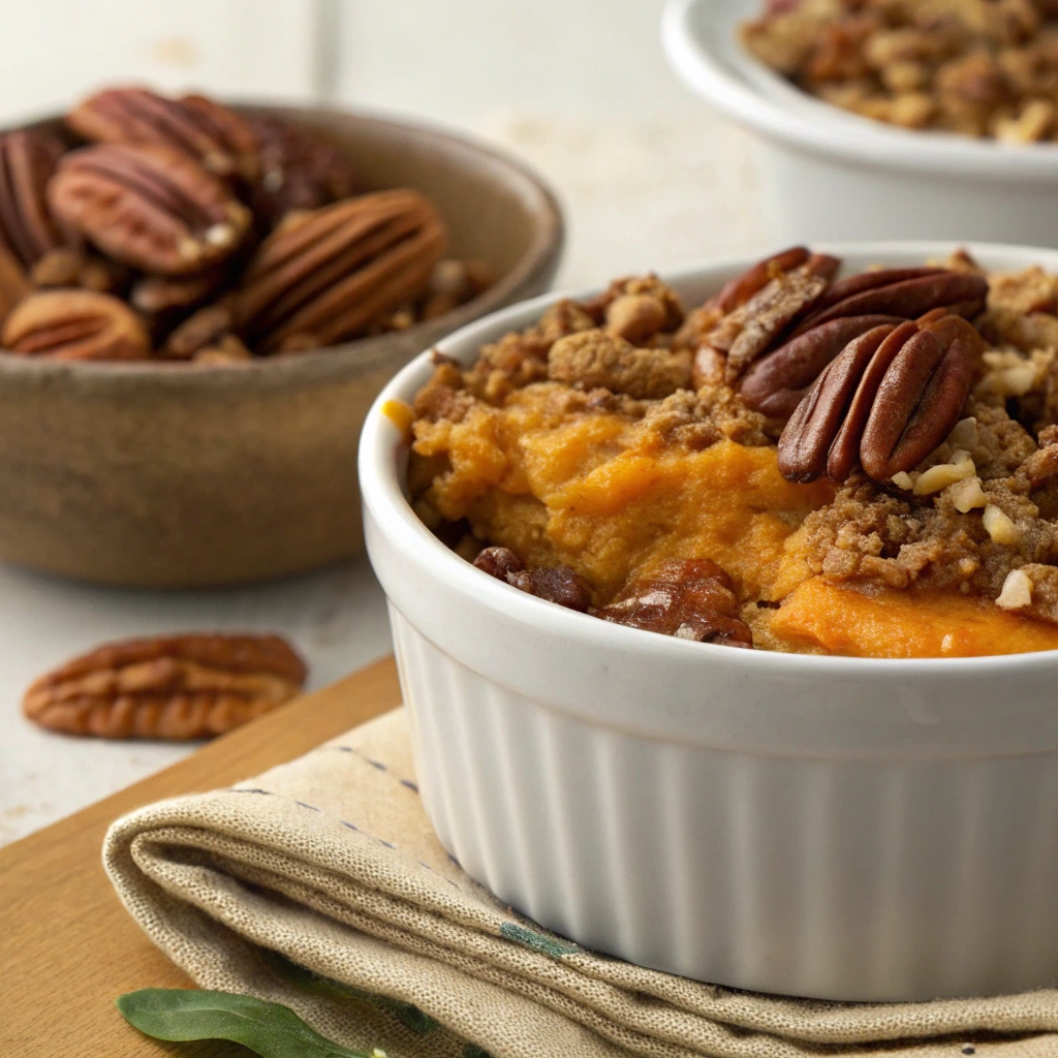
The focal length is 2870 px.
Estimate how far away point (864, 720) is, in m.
0.285
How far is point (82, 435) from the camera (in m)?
0.391
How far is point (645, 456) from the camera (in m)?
0.312
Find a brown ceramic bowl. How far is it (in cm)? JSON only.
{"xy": [156, 424], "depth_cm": 39.0}
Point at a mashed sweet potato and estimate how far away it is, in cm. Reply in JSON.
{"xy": [943, 543], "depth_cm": 30.1}
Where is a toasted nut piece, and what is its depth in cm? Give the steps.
Location: (167, 686)
Endpoints: (24, 702), (303, 672)
Size in pixels = sqrt((303 - 24)**2 + (702 - 672)**2) = 281 px
Physical size ~ 3.8 cm
Distance from the camera = focal length * physical size / size in pixels = 2870 * 3.8 / 281 = 38.8 cm
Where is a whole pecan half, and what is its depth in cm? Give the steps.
Location: (814, 321)
Endpoints: (697, 355), (984, 277)
Size in pixels = sqrt((984 - 697)**2 + (355 - 277)**2) = 297 px
Physical size ~ 3.4 cm
Distance from the camera = focal length * physical size / size in pixels = 2870 * 3.4 / 297 = 32.9 cm
